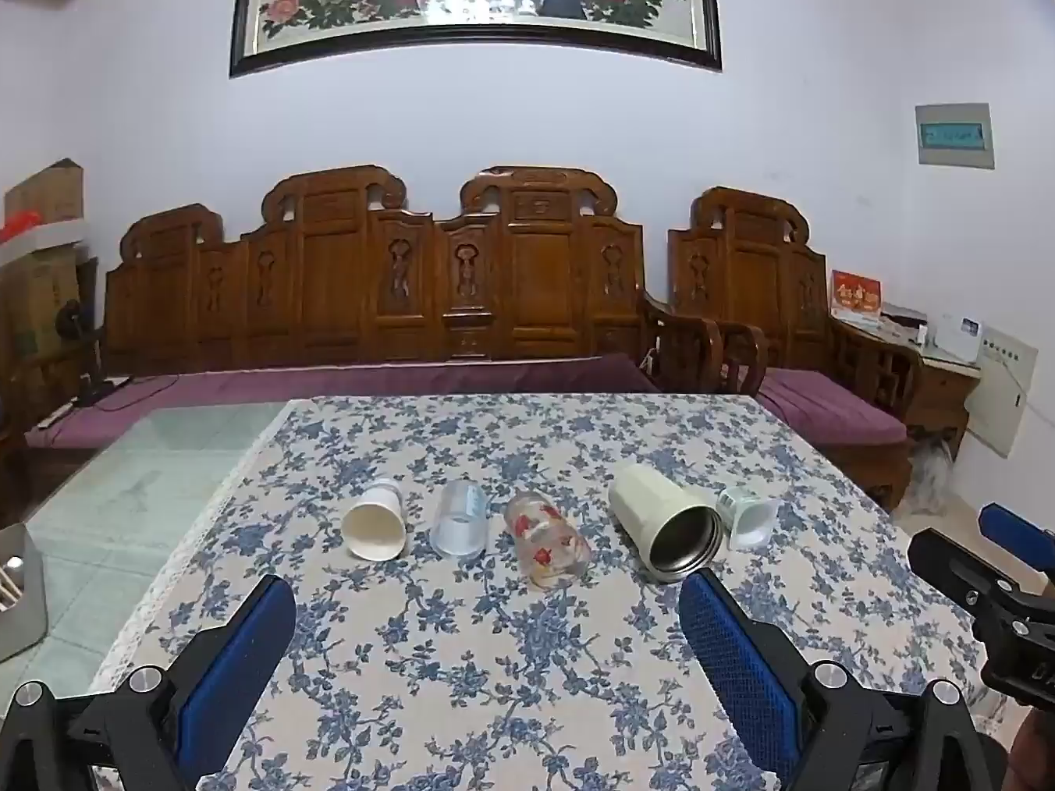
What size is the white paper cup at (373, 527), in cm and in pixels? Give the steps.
Actual size ≈ 8.4 cm
Opposite edges: (368, 485), (377, 561)
Size in the image = √((377 − 368)² + (561 − 485)²) = 77 px
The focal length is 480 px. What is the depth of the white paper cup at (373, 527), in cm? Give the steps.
Depth = focal length × actual size / size in the image = 480 × 8.4 / 77 = 52.4 cm
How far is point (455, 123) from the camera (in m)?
1.359
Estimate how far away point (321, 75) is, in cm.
125.7
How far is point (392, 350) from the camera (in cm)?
155.2
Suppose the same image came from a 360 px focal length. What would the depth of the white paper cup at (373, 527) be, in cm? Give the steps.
Depth = focal length × actual size / size in the image = 360 × 8.4 / 77 = 39.3 cm
